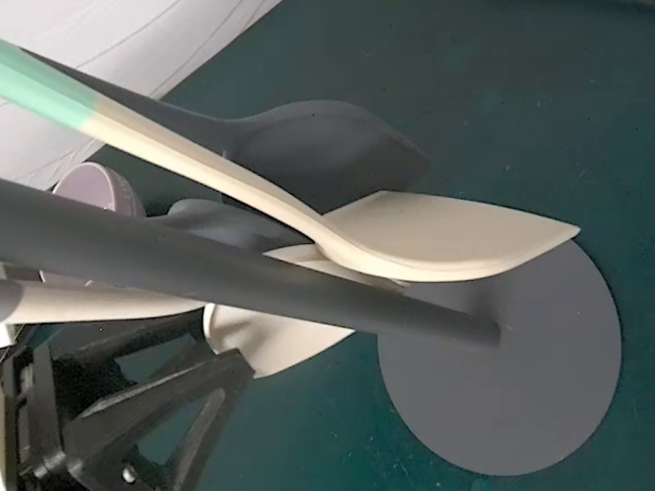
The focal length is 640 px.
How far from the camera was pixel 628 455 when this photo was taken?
348mm

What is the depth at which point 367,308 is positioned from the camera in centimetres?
26.3

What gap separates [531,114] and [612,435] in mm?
175

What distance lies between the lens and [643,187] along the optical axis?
0.366 metres

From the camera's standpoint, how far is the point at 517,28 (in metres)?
0.422

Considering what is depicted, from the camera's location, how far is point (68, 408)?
0.258 m

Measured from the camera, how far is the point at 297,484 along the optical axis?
1.461 feet

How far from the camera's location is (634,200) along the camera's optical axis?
0.368 meters

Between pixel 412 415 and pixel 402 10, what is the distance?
26.6 centimetres

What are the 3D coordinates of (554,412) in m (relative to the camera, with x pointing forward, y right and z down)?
(0.366, 0.117, 0.083)

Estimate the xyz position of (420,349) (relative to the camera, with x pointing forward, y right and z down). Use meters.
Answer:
(0.414, 0.055, 0.060)

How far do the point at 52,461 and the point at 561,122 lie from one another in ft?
1.059

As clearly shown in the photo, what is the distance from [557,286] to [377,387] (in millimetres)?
126

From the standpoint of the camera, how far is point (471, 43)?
17.22 inches

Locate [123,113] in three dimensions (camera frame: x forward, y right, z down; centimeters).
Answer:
(15.2, -5.1, -3.1)

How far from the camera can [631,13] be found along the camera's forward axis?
38.6cm

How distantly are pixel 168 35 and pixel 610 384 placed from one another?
1.402 ft

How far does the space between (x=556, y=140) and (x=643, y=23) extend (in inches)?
2.90
